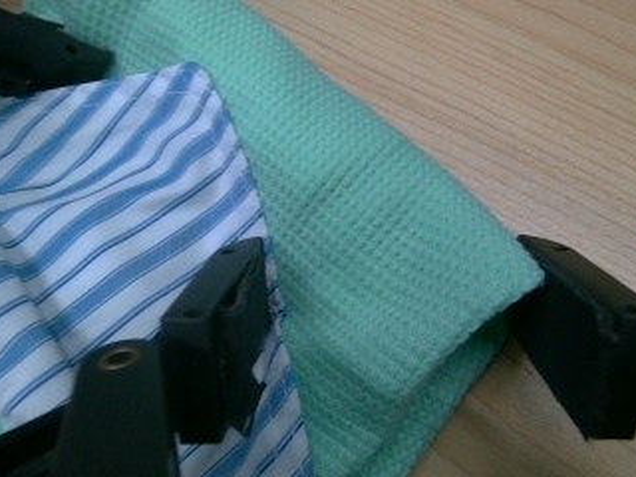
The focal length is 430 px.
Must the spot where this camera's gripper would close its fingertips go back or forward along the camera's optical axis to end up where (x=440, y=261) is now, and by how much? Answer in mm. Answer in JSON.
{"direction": "back", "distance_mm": 32}

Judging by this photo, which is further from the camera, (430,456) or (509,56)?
(509,56)

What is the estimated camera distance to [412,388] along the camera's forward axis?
0.079 meters

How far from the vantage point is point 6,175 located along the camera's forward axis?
116 millimetres

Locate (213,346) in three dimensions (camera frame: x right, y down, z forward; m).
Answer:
(-0.015, 0.016, 0.064)

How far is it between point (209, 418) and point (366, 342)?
0.118 feet

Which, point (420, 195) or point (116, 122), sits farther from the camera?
point (116, 122)

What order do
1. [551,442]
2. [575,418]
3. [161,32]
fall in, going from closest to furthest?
[575,418]
[551,442]
[161,32]

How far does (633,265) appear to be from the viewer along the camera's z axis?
0.105m

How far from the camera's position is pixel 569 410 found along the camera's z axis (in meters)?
0.070

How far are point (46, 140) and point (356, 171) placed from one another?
0.082m

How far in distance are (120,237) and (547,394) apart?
0.107 meters

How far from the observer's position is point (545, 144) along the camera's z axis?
0.119 metres

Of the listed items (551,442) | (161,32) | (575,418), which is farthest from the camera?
(161,32)

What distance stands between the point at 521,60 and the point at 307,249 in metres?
0.095

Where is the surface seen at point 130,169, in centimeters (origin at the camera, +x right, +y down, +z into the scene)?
(-4.7, -1.7, 11.1)

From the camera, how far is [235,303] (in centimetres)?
6.9

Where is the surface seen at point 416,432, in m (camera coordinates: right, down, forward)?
(0.022, 0.043, 0.095)

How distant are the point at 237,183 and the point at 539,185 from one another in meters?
0.081

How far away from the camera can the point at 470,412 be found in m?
0.099

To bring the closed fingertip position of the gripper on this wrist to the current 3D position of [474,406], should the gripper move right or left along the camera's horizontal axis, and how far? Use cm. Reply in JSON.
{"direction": "right", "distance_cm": 1.9}

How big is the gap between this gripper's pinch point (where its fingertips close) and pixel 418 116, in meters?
0.047

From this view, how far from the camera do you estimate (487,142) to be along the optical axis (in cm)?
12.1

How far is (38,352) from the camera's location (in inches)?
3.51

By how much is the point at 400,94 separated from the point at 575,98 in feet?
0.170

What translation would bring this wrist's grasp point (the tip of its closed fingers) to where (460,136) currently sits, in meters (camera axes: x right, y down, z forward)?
(0.024, -0.036, 0.011)

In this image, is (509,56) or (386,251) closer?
(386,251)
